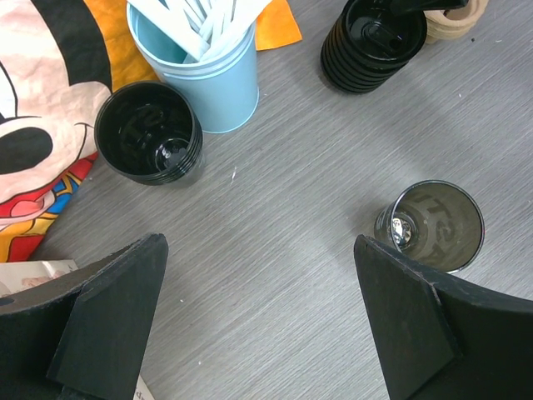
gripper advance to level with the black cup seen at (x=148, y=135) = 202 mm
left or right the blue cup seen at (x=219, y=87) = left
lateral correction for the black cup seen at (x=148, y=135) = left
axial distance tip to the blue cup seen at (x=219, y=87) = 190 mm
